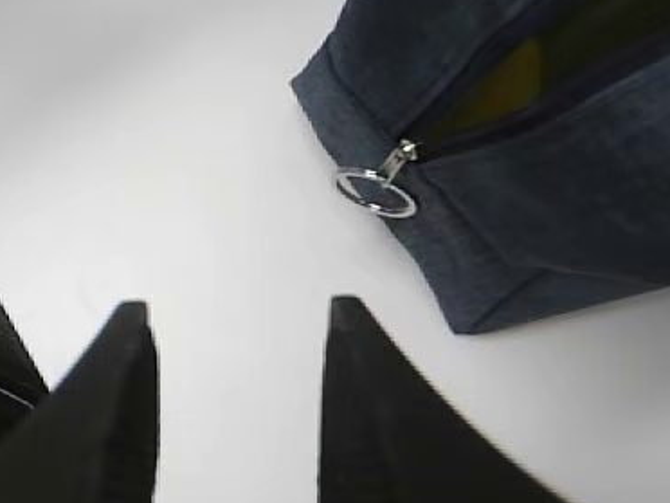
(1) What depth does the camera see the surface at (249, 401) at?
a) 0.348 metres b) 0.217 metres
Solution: a
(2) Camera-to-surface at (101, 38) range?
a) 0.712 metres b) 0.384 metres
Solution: b
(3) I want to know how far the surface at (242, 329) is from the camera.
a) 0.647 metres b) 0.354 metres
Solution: b
